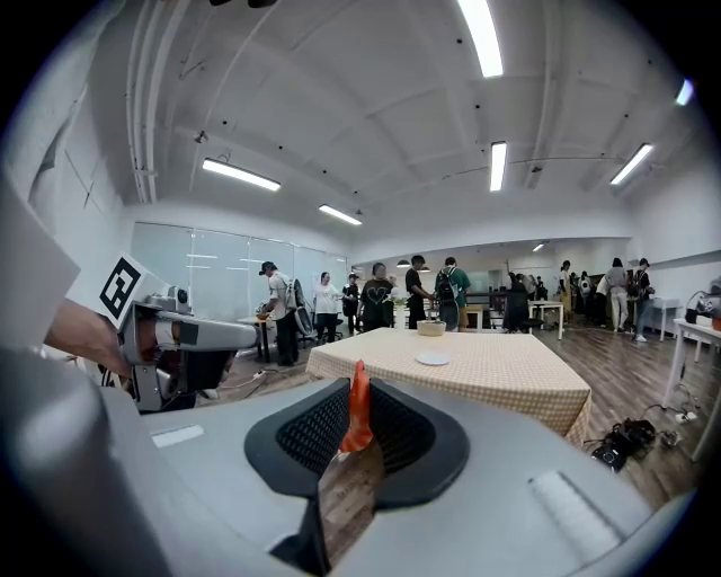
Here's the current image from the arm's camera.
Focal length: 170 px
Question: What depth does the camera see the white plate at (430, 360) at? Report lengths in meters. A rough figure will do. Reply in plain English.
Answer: The camera's distance to the white plate at (430, 360) comes out to 0.7 metres.

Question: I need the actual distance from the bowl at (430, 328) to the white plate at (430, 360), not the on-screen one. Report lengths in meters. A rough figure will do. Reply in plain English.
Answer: Between the bowl at (430, 328) and the white plate at (430, 360), the distance is 0.5 metres.

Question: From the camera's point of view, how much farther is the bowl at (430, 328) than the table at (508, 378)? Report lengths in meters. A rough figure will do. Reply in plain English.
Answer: The depth of the bowl at (430, 328) exceeds that of the table at (508, 378) by 0.7 metres.

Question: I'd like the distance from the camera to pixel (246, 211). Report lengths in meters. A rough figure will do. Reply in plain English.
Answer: Relative to the camera, pixel (246, 211) sits at a depth of 3.0 metres.

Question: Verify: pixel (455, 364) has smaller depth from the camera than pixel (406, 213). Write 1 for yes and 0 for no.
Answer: 1

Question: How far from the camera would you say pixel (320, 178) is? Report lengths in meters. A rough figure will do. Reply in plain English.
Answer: Measured from the camera, pixel (320, 178) is 3.2 metres away.

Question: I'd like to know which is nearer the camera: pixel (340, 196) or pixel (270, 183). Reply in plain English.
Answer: Depth-wise, of pixel (340, 196) and pixel (270, 183), the nearer is pixel (270, 183).

